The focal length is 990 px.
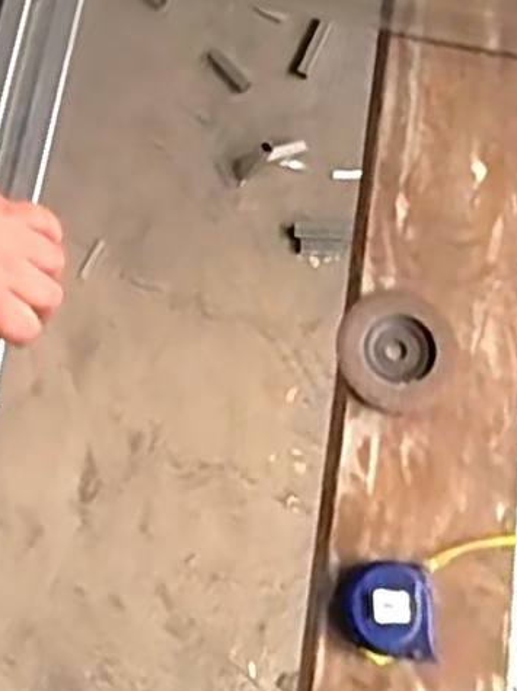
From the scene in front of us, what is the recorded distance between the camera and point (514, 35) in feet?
2.768

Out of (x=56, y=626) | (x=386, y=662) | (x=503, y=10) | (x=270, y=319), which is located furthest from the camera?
(x=270, y=319)

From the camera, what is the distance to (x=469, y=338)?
2.656 feet

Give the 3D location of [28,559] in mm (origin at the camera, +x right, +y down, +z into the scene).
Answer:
(-317, 291, 1364)

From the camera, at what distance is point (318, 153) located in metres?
1.519

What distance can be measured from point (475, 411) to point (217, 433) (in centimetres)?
67.5

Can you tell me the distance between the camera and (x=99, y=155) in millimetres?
1504

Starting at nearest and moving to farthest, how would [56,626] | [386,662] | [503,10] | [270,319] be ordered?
[386,662] → [503,10] → [56,626] → [270,319]

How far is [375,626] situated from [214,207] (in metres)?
0.903

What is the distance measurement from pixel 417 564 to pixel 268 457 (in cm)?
69.3

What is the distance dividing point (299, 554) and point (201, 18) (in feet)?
2.718

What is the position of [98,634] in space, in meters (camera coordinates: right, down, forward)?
(-0.217, 0.386, 1.354)

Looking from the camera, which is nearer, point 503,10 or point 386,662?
point 386,662

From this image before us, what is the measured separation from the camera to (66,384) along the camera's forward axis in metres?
1.404

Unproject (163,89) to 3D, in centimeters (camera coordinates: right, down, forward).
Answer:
(-14.8, -40.0, 151.9)

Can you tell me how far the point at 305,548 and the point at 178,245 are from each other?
1.559 ft

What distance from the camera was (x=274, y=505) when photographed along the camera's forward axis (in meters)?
1.420

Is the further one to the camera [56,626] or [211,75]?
[211,75]

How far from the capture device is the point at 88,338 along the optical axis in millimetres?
1419

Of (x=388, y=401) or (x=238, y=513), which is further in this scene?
(x=238, y=513)

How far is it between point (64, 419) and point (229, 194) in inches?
16.54

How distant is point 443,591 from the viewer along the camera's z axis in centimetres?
78.7

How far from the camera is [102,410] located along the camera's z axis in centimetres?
140.9
